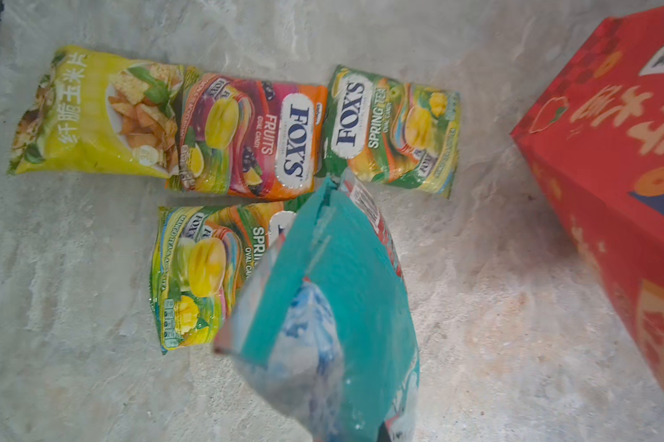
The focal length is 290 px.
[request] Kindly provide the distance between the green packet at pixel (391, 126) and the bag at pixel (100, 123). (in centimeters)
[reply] 27cm
